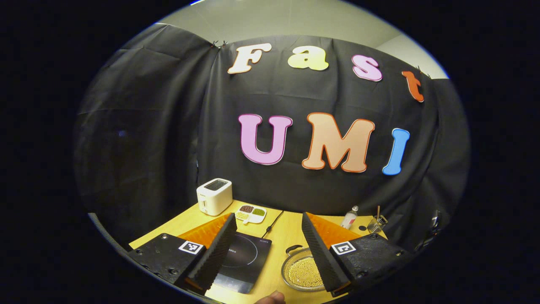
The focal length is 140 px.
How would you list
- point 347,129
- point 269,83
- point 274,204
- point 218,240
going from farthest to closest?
1. point 274,204
2. point 269,83
3. point 347,129
4. point 218,240

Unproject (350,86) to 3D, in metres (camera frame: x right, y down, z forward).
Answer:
(0.414, -0.396, 0.521)

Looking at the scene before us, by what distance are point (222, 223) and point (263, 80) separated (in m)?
0.768

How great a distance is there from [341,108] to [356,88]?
0.553 feet

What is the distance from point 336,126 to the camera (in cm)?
56.9

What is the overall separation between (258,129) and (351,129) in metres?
0.473

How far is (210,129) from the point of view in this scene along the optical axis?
0.783m

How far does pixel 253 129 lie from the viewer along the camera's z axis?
0.702m

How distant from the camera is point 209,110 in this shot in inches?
30.55

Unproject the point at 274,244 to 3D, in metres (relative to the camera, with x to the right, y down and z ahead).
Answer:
(0.017, 0.432, 0.452)

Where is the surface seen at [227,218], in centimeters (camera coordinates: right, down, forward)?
(-4.7, 8.2, 12.9)

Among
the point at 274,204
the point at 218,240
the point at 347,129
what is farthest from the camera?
the point at 274,204

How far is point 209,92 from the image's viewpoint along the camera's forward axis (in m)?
0.763

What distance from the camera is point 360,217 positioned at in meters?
0.595

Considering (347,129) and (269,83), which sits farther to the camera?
(269,83)

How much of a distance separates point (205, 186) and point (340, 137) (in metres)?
0.723

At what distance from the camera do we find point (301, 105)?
0.612 meters

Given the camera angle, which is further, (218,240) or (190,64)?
(190,64)

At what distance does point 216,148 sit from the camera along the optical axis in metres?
0.795

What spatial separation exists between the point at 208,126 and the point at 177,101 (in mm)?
283

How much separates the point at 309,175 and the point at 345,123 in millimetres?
343

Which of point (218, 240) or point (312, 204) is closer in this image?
point (218, 240)

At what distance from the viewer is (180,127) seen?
0.679m
